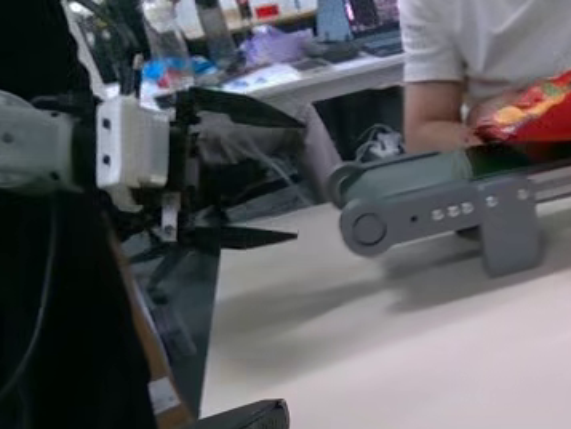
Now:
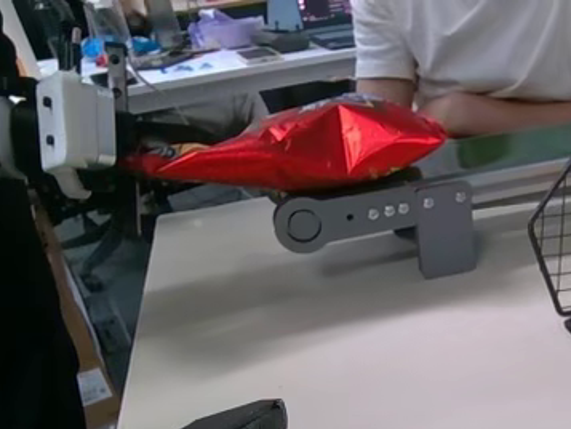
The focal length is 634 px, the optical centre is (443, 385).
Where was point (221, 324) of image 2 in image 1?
[291, 329]
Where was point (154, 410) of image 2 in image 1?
hidden
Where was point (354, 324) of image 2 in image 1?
[422, 325]
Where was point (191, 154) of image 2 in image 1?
moved
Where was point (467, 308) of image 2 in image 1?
[535, 305]
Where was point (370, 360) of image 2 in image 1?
[440, 361]
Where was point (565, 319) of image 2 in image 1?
out of view
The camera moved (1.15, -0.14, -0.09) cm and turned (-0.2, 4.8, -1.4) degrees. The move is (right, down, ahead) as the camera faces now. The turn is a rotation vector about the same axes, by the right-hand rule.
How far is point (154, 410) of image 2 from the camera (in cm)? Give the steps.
Match in image 1: hidden, so can't triangulate
Estimated depth ≈ 37.2 cm
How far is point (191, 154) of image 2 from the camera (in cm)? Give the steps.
Match in image 1: it moved, so can't triangulate
Estimated depth ≈ 38.8 cm
